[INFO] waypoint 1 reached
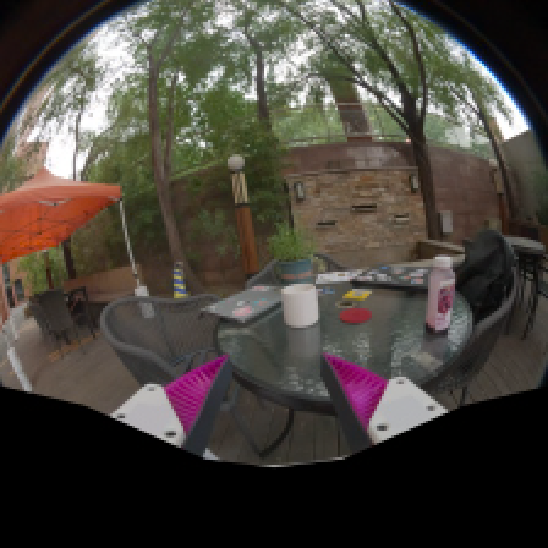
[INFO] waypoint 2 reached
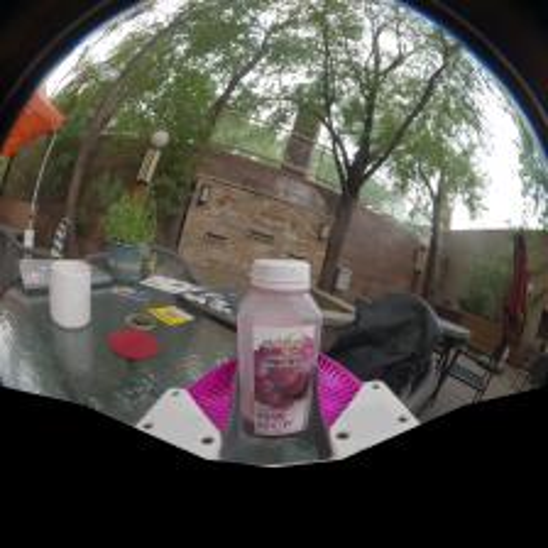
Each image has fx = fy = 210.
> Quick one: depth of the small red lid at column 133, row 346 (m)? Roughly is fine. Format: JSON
{"value_m": 0.3}
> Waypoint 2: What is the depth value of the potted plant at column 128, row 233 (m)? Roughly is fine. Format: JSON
{"value_m": 0.5}
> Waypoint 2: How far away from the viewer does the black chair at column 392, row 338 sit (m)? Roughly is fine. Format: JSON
{"value_m": 0.5}
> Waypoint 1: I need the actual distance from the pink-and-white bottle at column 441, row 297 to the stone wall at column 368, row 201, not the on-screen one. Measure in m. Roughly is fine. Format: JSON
{"value_m": 3.5}
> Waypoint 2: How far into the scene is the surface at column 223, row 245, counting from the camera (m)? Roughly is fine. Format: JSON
{"value_m": 3.3}
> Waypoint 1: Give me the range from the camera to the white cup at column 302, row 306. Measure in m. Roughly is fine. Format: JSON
{"value_m": 0.5}
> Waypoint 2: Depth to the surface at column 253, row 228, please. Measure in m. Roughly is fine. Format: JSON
{"value_m": 3.5}
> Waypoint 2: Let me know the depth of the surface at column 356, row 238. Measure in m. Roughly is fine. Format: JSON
{"value_m": 4.2}
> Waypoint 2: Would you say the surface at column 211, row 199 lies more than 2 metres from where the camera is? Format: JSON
{"value": true}
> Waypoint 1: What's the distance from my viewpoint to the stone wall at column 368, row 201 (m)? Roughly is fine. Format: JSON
{"value_m": 3.3}
